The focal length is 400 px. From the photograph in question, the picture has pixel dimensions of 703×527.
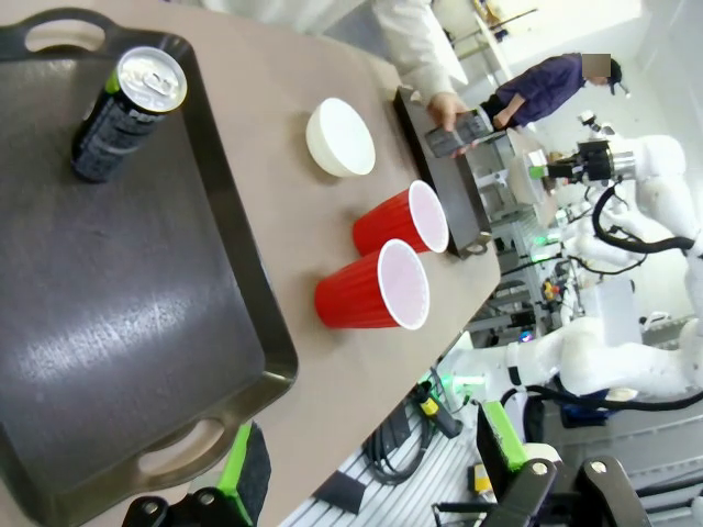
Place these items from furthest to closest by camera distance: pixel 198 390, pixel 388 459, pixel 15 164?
pixel 388 459, pixel 198 390, pixel 15 164

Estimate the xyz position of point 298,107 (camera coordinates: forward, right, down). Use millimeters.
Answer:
(536, -64, -237)

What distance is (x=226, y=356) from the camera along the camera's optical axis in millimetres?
370

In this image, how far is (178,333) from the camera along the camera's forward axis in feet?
1.088

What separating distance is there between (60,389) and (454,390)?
1.000m

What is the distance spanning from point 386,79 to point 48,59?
0.686 meters

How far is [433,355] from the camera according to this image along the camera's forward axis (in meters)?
0.691

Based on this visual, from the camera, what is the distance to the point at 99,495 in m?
0.224

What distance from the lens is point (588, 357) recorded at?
2.651 feet

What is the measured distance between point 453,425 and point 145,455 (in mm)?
843

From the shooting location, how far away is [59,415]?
0.225 meters

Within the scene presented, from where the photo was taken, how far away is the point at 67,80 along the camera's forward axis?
0.269 meters

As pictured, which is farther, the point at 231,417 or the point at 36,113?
the point at 231,417

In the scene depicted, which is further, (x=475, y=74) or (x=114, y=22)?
(x=475, y=74)

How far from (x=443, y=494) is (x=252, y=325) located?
79.5 cm

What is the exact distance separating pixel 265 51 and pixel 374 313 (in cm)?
40.0

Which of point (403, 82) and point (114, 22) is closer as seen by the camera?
point (114, 22)

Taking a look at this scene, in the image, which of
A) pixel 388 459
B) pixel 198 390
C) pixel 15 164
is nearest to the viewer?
pixel 15 164

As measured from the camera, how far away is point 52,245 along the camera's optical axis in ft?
0.813

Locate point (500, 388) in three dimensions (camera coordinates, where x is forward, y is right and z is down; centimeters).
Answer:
(102.9, 44.3, 32.6)

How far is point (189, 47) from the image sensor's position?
1.151ft

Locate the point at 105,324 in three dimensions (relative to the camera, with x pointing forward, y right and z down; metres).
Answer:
(0.276, -0.187, 0.041)

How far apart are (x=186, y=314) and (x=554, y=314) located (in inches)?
142.07
